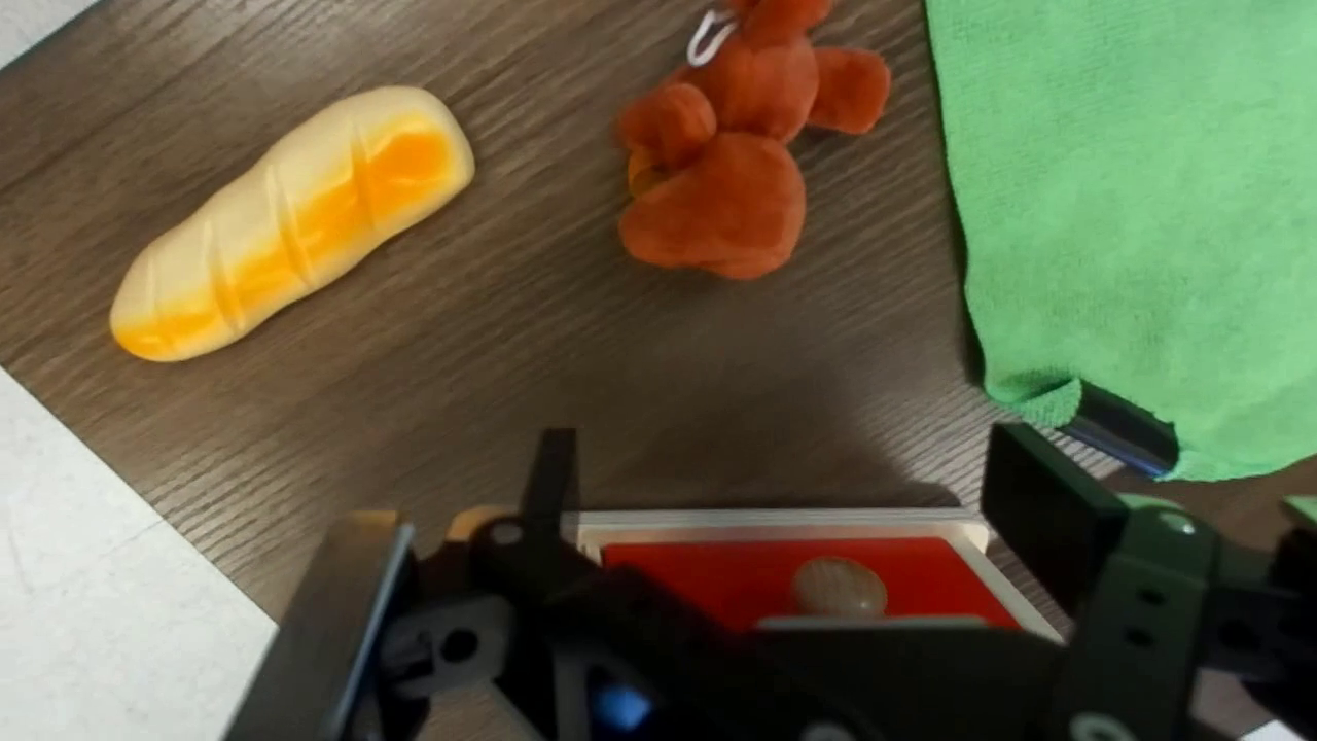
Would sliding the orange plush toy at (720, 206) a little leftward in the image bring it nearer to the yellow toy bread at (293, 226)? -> yes
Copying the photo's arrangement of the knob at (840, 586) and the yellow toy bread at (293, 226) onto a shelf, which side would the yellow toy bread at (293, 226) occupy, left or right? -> left
